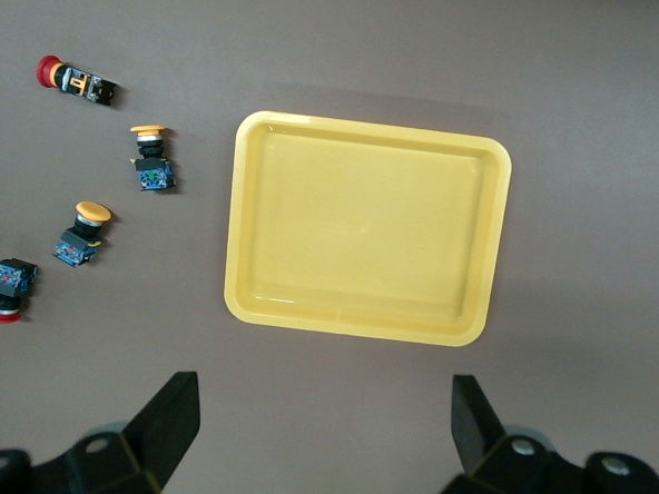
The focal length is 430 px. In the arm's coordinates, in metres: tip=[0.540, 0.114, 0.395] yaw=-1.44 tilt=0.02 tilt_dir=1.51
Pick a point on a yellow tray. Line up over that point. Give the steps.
Yellow tray: at (367, 224)
Spot straight below the gripper: (354, 240)
Offset right in the picture ≈ 0.018 m
Offset up in the picture ≈ 0.021 m
Picture right, in the arm's axes = (cos(yaw), sin(yaw)) = (cos(-1.44), sin(-1.44)) = (0.130, -0.991)
Picture up, in the arm's axes = (-sin(yaw), cos(yaw)) = (0.991, 0.130)
Move = offset right × picture right + offset up × picture up = 0.018 × (0.130, -0.991) + 0.021 × (0.991, 0.130) = (0.023, -0.015) m
Target = tip + move = (0.540, 0.114) + (0.023, -0.015) = (0.563, 0.099) m
Distance to move = √(0.023² + (-0.015)²) = 0.027 m
Lined up already (within 0.02 m)? 0.027 ≥ 0.02, so no
